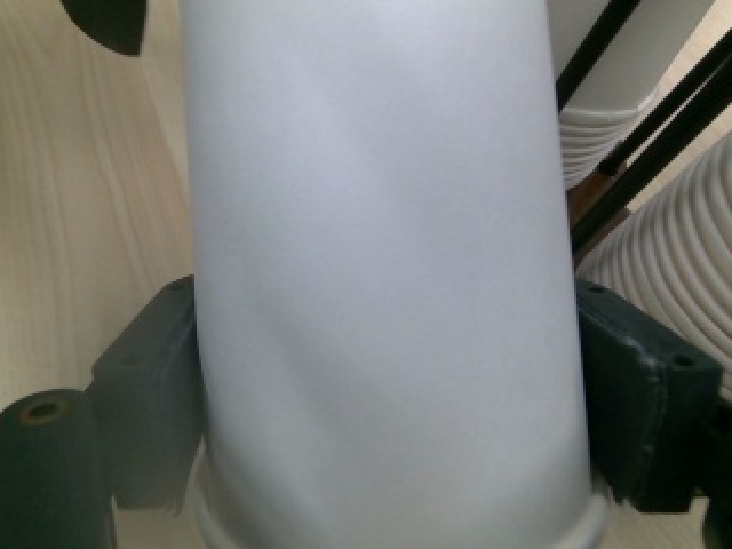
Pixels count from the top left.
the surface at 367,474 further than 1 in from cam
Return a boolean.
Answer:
true
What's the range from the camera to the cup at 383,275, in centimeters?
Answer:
~6.2 cm
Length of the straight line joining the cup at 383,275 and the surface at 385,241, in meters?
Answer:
~0.004 m
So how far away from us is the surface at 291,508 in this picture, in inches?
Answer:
~2.6 in
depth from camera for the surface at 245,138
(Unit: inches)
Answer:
~2.5 in
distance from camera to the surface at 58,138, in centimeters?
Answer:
~19.7 cm
